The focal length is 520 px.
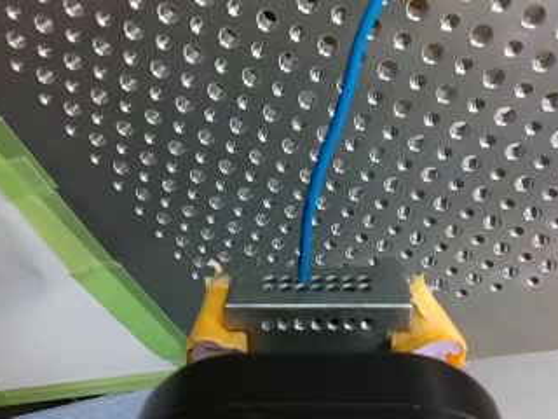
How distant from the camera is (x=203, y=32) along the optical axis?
0.792 feet

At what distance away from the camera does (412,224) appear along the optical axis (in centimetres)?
28.8

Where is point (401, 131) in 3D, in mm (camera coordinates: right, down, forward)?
(59, -38, 252)

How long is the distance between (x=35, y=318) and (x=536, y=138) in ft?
1.31

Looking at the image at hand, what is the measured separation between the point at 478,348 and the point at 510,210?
0.12 meters

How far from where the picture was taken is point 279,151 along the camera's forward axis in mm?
275

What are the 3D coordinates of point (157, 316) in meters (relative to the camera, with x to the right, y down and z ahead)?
(-0.091, 0.081, 0.401)

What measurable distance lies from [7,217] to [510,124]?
31.4 cm

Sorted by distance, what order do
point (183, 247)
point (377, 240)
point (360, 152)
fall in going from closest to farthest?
point (360, 152) → point (377, 240) → point (183, 247)

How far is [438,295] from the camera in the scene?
1.055 feet

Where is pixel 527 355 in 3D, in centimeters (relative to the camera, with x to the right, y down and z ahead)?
(16.6, 9.7, 34.1)

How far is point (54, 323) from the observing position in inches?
17.43

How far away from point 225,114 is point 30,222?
174 millimetres

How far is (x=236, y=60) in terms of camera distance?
0.25 meters

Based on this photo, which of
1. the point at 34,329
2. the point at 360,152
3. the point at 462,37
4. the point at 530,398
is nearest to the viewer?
the point at 462,37

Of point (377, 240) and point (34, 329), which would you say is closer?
point (377, 240)

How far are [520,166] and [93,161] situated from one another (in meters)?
0.23

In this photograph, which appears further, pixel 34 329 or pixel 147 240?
pixel 34 329

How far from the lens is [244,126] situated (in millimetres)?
272

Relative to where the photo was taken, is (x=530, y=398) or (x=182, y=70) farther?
(x=530, y=398)

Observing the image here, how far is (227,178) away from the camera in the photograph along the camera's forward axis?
29.5 centimetres

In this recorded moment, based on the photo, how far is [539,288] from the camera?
0.981 feet
